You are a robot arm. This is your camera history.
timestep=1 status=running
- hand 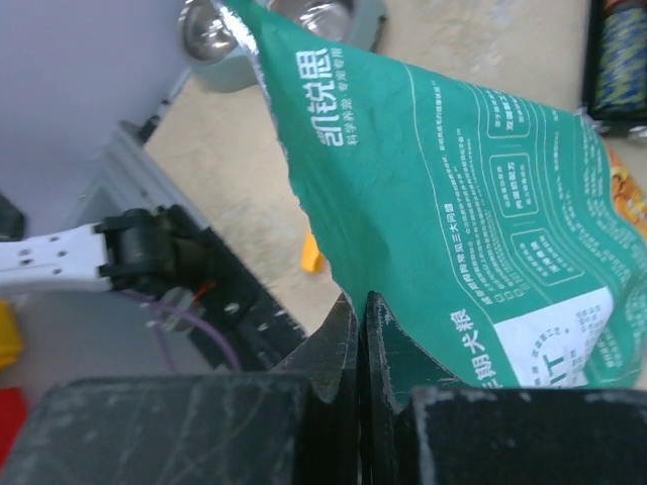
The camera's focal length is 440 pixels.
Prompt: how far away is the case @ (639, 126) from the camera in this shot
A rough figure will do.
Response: Roughly 0.36 meters.

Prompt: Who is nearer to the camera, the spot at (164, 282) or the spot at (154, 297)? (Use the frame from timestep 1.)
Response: The closer one is the spot at (164, 282).

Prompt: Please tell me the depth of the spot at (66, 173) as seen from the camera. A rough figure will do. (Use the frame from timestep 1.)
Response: About 0.73 meters.

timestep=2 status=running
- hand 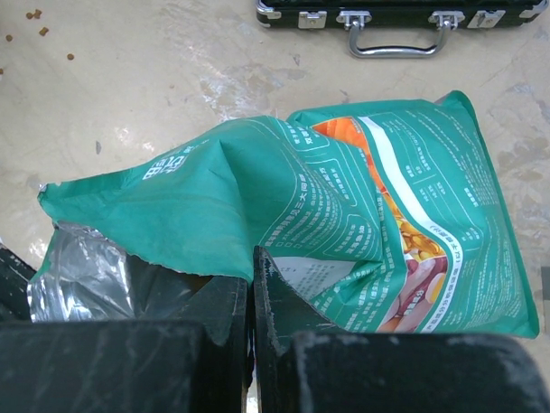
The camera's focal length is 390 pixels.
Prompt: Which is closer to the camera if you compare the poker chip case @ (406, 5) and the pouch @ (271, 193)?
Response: That would be the pouch.

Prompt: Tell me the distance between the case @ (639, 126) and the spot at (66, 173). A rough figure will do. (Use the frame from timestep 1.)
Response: It comes to 0.78 meters.

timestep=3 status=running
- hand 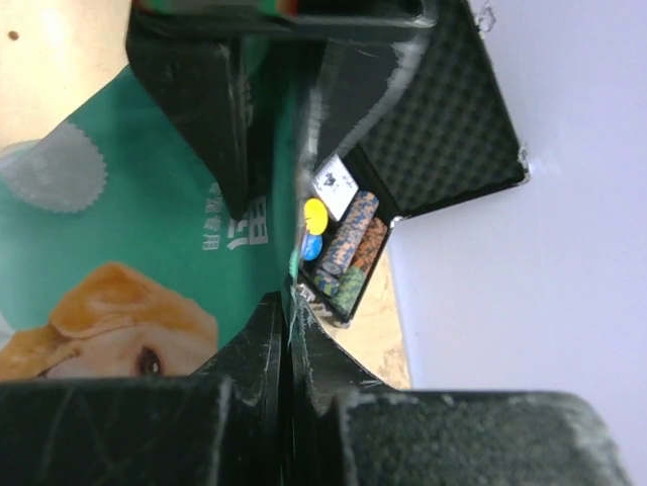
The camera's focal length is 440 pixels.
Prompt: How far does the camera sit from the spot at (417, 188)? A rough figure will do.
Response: About 0.70 meters.

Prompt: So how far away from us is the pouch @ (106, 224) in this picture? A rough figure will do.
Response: I'd estimate 0.16 meters.

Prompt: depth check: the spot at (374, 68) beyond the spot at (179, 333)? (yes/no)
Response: no

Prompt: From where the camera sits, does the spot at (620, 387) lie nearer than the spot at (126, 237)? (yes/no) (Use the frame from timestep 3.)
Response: no

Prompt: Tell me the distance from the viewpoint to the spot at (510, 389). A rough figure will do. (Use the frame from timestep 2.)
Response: 0.03 meters, roughly.

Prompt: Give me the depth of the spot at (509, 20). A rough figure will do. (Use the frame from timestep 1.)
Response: The spot at (509, 20) sits about 0.46 meters away.

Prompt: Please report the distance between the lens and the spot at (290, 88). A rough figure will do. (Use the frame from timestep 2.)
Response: Depth: 0.43 meters.

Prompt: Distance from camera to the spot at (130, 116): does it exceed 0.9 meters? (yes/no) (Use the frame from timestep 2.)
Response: no

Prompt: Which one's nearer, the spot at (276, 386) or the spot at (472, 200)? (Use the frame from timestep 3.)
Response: The spot at (276, 386).

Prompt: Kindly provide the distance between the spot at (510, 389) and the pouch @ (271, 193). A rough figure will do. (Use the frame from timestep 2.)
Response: Roughly 0.13 meters.

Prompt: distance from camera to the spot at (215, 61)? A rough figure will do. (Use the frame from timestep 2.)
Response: 0.44 meters or so.

